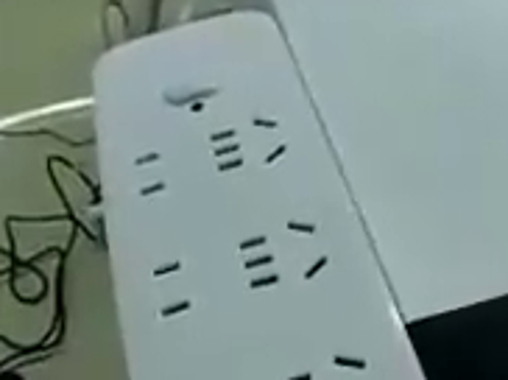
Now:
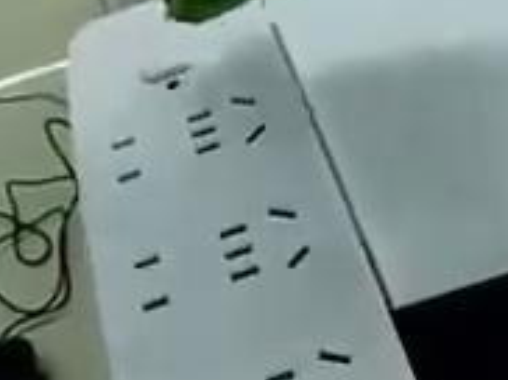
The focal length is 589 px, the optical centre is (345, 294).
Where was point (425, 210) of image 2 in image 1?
[436, 232]
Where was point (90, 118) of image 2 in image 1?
[115, 135]
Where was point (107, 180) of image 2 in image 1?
[130, 192]
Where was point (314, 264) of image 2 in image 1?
[330, 275]
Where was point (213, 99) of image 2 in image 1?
[236, 120]
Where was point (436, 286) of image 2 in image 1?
[447, 302]
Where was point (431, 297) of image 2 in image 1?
[442, 312]
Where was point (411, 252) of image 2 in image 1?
[423, 270]
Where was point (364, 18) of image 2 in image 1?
[377, 53]
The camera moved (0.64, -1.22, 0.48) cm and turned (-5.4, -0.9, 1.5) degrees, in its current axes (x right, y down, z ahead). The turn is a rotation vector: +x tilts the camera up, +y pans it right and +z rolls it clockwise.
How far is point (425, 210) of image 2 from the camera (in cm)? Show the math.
Match in image 1: (436, 232)
Lens distortion: small
With the camera's turn undone = (436, 232) rotated by (5.4, 0.9, -1.5) degrees = (444, 172)
Disparity in y = 172 - 210 = -38 px
Pixels from centre = 172 - 294 = -122 px
Depth = (focal length * move down - pixels from centre * move ahead) / disparity = (589 * (-1.22) - (-122) * 0.48) / (-38) = (-718.58 - (-58.56)) / (-38) = -660.02 / (-38) = 17.4 cm
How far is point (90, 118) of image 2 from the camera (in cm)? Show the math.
Match in image 1: (115, 135)
Lens distortion: too large to triangulate
Estimated depth ~ 17.2 cm
